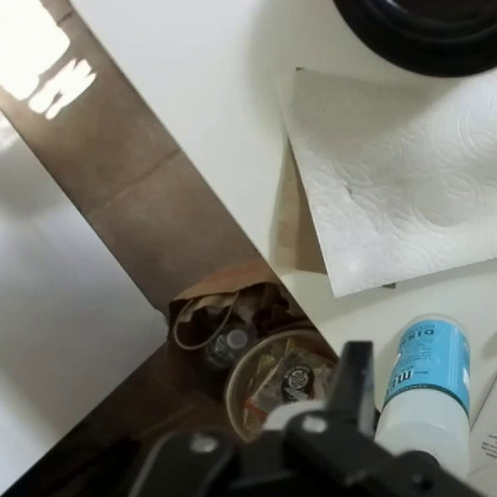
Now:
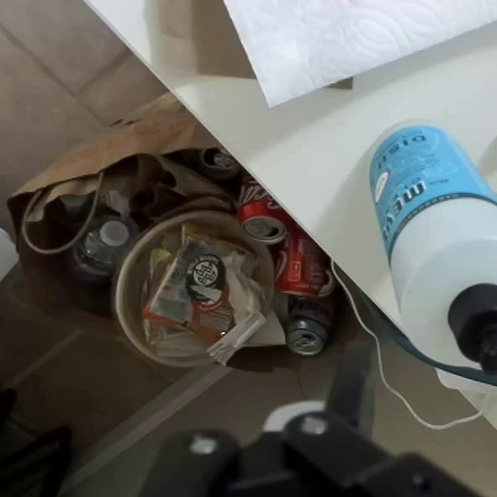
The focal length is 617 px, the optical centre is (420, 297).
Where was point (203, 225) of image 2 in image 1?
[304, 340]
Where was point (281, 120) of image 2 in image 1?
[345, 303]
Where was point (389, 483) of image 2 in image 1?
on the gripper
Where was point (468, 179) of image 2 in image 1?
[443, 373]
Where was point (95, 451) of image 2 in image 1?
out of view
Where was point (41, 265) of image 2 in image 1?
[182, 353]
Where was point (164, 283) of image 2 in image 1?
[265, 382]
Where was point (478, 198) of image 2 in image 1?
[441, 390]
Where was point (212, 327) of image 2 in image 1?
hidden
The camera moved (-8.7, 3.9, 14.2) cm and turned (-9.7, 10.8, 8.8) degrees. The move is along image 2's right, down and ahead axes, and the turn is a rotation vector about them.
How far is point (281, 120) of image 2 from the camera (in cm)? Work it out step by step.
In image 1: (345, 303)
Lens distortion: small
Corrected for the turn = (345, 303) rotated by (9.7, -10.8, -8.8) degrees = (215, 217)
Disparity in y = 217 − 120 = 97 px
Pixels from centre = 217 − 297 = -80 px
Depth = (focal length × move down − pixels from centre × move ahead) / disparity = (617 × 3.9 − (-80) × 14.2) / 97 = (2406.3 − (-1136)) / 97 = 3542.3 / 97 = 36.5 cm
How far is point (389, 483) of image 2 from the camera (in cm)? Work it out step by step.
In image 1: it moves with the camera, so can't triangulate
Depth by eye ≈ 9.2 cm
